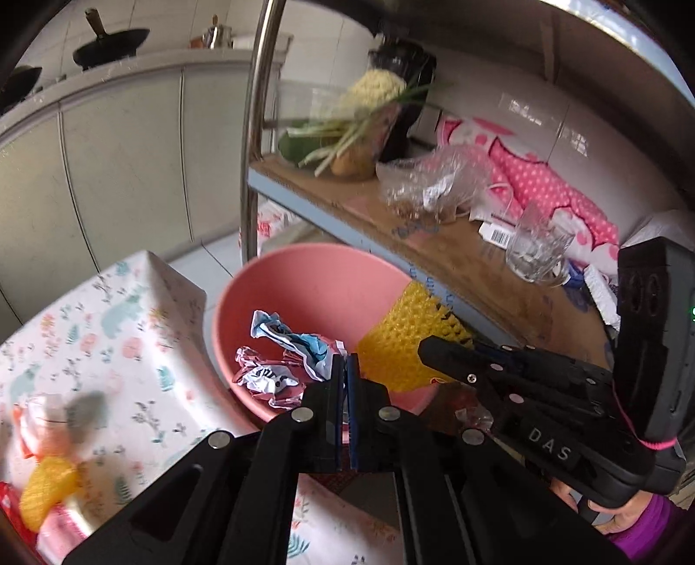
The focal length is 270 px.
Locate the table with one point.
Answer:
[109, 330]

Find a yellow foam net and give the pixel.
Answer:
(400, 342)

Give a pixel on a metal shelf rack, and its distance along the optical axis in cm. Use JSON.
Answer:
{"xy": [256, 130], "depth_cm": 39.1}

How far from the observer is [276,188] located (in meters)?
0.405

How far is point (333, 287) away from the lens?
0.353 m

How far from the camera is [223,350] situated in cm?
19.9

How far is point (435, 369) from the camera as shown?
0.140m

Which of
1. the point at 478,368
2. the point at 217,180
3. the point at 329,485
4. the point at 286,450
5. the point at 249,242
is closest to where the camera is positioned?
the point at 286,450

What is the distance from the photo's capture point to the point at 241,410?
0.180 metres

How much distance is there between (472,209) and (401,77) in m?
0.297

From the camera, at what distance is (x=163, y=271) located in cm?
26.6

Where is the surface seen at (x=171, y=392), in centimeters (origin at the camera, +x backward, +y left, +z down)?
(-16.9, 13.6, 7.6)

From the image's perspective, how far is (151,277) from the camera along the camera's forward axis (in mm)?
232

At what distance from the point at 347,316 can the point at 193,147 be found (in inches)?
30.75

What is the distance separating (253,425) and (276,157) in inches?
15.96

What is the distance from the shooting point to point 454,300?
0.297 m

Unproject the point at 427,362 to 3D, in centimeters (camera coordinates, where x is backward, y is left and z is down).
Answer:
(-14.3, -4.6, 3.8)

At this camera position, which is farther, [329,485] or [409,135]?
[409,135]

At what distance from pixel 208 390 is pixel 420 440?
169 millimetres

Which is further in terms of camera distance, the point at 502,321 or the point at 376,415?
the point at 502,321

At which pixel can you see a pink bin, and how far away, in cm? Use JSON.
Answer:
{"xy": [312, 286], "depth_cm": 34.7}

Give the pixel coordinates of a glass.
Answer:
(538, 252)
